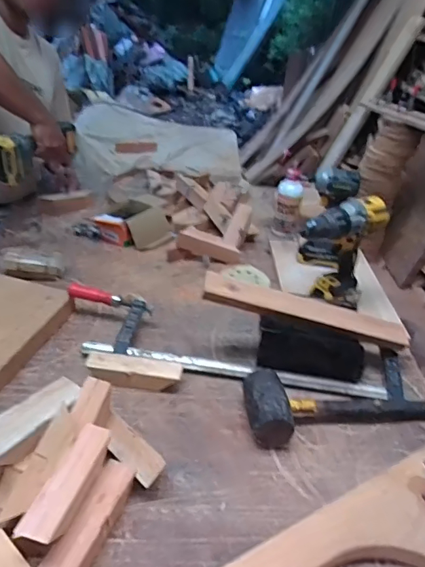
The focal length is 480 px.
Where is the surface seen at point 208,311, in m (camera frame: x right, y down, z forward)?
(-0.008, 0.063, 1.054)

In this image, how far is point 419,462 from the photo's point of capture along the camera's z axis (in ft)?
2.266

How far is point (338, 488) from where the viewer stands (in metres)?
0.687

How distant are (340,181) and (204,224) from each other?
41.4 cm

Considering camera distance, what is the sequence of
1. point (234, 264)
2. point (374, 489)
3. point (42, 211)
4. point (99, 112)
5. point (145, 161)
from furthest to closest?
point (99, 112) → point (145, 161) → point (42, 211) → point (234, 264) → point (374, 489)

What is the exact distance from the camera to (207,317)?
3.392 ft

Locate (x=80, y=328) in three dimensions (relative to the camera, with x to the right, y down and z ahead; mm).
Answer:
(-260, 88, 945)

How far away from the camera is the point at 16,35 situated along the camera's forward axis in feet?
4.231

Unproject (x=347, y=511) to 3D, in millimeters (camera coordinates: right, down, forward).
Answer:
(175, 297, 610)

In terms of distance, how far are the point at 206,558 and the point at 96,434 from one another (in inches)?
8.31

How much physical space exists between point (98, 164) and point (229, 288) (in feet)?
3.352

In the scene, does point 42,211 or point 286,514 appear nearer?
point 286,514

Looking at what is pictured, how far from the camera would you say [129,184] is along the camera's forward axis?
159.6 cm

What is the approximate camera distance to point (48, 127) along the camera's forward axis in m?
1.150

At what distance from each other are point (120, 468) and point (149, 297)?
0.456 meters

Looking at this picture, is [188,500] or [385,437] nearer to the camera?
[188,500]

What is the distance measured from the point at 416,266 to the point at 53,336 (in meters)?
2.279

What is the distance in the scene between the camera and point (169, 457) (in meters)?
0.710

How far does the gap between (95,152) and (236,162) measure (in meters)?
0.521

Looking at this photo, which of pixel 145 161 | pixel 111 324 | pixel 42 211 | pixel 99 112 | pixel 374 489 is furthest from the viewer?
pixel 99 112

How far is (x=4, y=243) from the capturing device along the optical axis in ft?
3.997

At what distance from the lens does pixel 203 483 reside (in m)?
0.677

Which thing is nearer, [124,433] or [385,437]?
[124,433]
